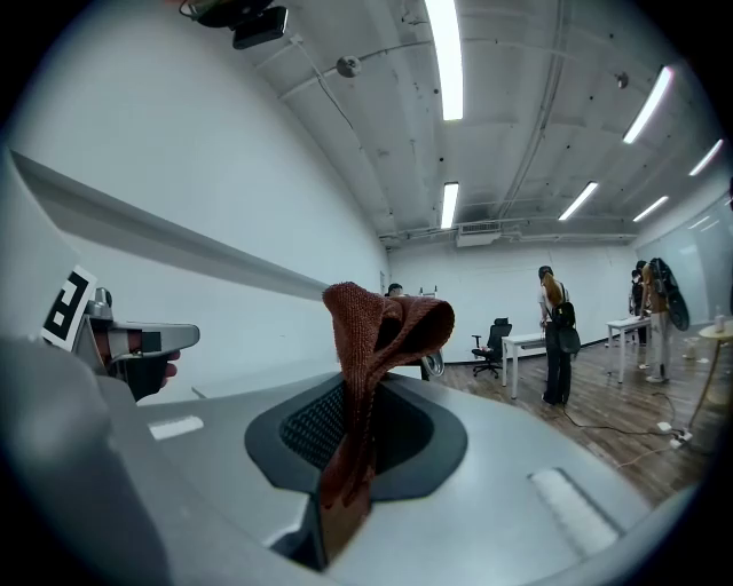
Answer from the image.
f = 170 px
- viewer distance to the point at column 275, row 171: 110.4 cm.
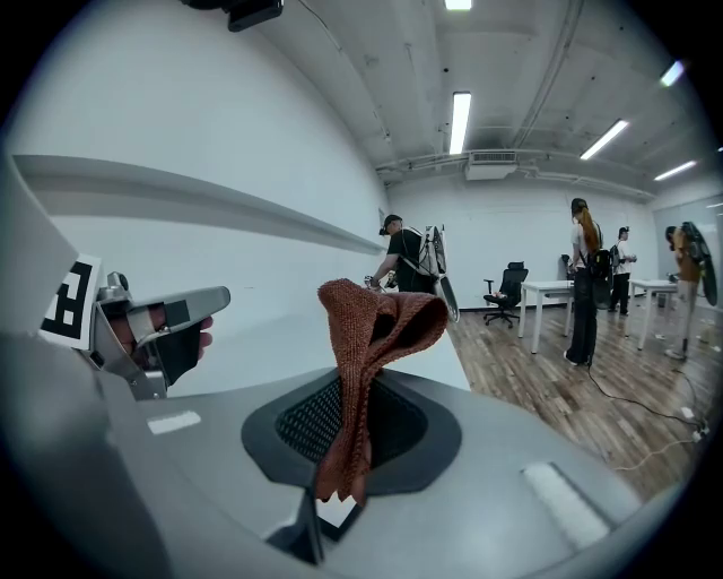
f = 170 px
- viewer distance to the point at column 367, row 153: 250.7 cm.
